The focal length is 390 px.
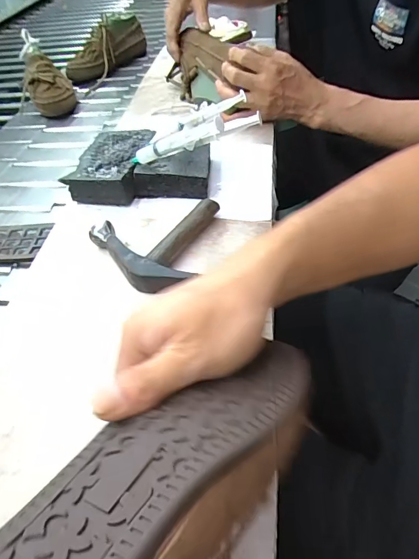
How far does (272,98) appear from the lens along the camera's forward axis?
55.7 centimetres

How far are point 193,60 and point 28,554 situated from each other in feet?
2.23

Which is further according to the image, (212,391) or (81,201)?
(81,201)

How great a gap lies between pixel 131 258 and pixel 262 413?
21.1cm

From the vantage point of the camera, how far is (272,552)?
232mm

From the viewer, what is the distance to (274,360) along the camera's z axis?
0.26m

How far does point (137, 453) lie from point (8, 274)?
1.260 ft

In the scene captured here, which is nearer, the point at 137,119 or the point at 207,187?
the point at 207,187

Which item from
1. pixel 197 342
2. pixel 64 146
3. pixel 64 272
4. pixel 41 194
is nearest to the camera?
pixel 197 342

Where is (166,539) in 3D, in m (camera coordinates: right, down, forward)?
(-0.017, 0.104, 0.157)

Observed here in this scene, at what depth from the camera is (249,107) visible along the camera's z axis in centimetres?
57.0

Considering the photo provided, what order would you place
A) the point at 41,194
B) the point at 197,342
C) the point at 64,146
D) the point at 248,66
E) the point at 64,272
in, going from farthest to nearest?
the point at 64,146, the point at 41,194, the point at 248,66, the point at 64,272, the point at 197,342

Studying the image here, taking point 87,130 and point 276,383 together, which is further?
point 87,130

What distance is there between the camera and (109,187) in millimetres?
453

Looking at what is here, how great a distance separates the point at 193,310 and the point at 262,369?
0.06 meters

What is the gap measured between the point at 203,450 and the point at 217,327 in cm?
6.7

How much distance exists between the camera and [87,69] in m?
0.94

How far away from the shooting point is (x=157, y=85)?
2.439 ft

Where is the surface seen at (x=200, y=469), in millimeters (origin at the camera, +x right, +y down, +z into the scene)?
(-4, 86, 178)

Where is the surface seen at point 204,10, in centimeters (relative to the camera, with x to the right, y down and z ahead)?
(-0.8, -44.9, 65.5)

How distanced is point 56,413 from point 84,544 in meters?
0.15

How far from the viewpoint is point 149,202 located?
1.565ft

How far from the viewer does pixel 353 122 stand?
1.881 feet
